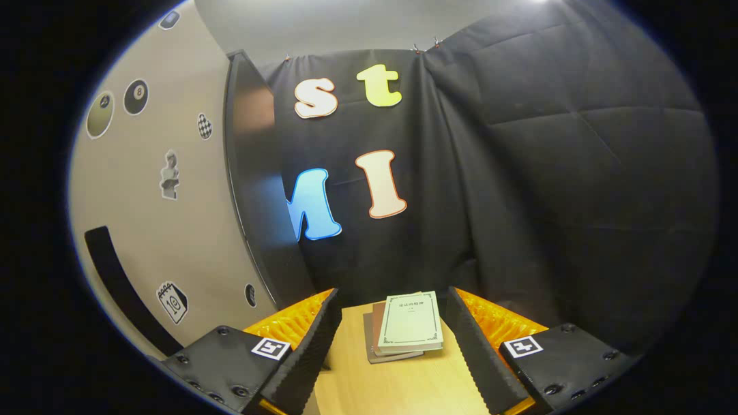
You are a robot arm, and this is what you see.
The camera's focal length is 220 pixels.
Along the camera's viewing axis, the spot at pixel (264,82) is 48 centimeters out.
In camera coordinates, the spot at pixel (269,321) has a depth of 9 centimeters.
Along the camera's viewing axis, the spot at pixel (280,241) is 51 centimeters out.
